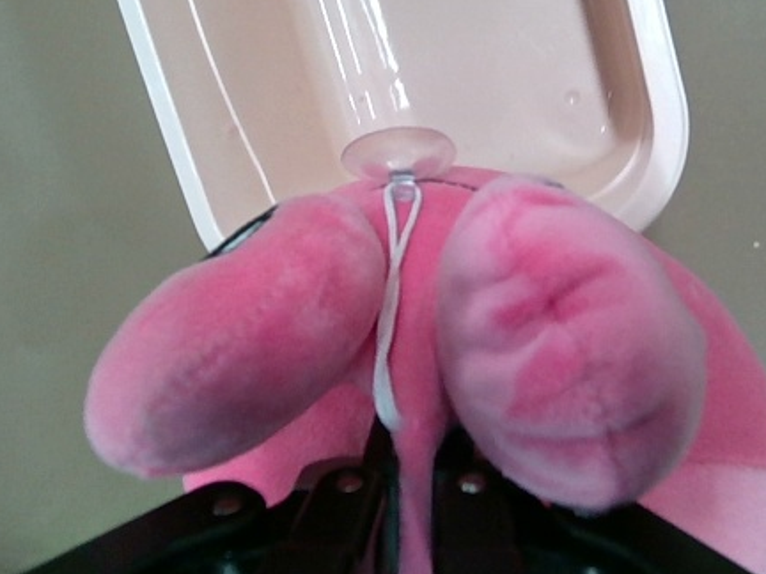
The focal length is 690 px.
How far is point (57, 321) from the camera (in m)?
0.552
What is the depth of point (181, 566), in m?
0.098
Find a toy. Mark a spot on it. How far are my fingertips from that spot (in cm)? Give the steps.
Where the fingertips would meet: at (432, 434), depth ≈ 16.4 cm
Toy: at (538, 325), depth ≈ 11.3 cm
Ahead = object depth − fingertip depth = 11.3 − 16.4 = -5.1 cm
Right of the fingertips ≈ 2.1 cm
Down from the fingertips ≈ -3.7 cm
Total distance = √(ahead² + right² + down²) = √((-5.1)² + 2.1² + (-3.7)²) = 6.6 cm
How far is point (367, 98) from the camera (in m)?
0.441
